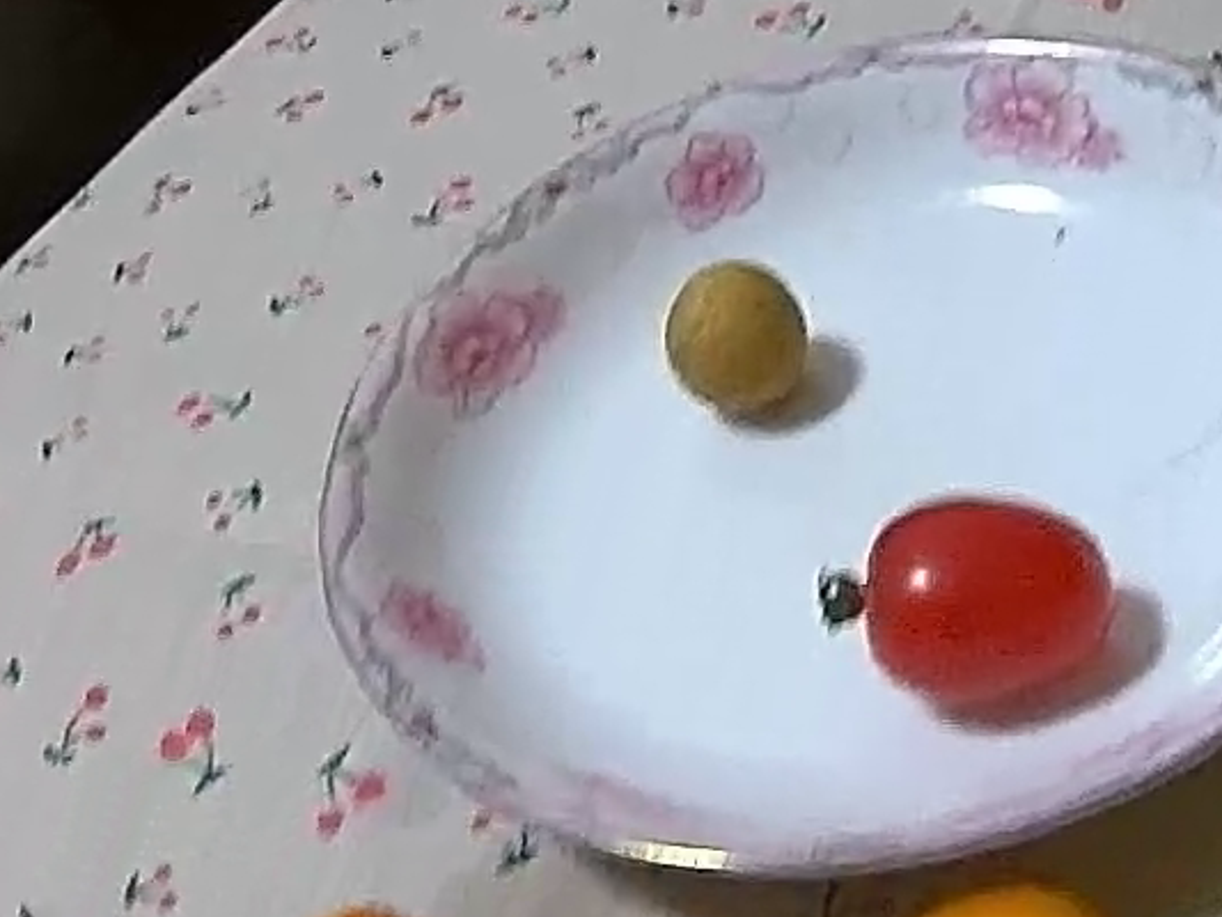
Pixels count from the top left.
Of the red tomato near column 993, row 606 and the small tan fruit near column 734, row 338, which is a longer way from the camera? small tan fruit
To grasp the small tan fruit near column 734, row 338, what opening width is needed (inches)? 1.0
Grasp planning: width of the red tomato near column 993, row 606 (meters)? 0.034
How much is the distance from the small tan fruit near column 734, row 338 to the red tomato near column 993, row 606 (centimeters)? 8.2
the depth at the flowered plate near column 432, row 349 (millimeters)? 305
